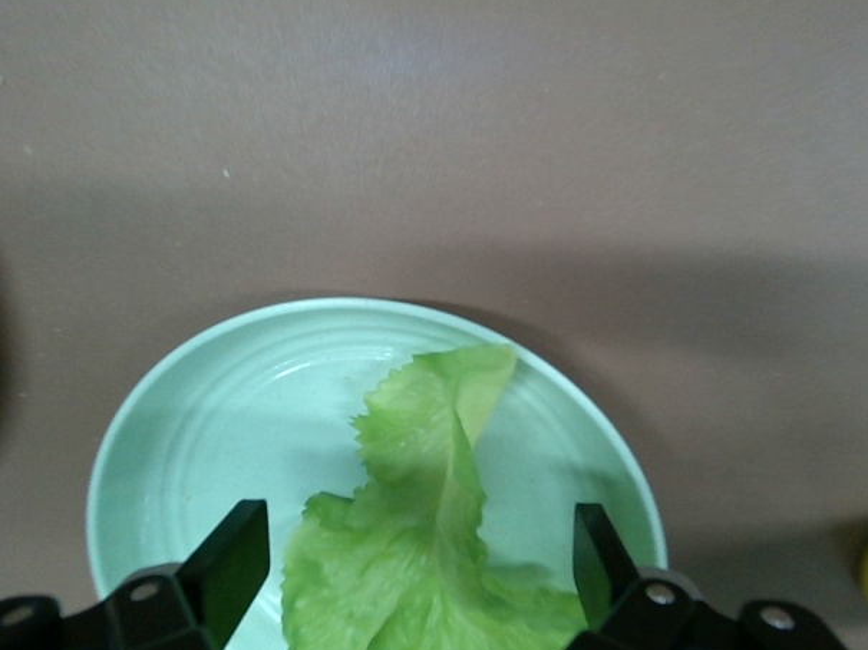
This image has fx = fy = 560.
<question>If this photo were rotated 90 degrees counterclockwise, would the mint-green plate at <244, 415> end up nearer the top or bottom?</question>
<answer>bottom</answer>
<question>If the robot kept only the right half of the image, would the part of the mint-green plate at <244, 415> still be visible?</question>
<answer>no</answer>
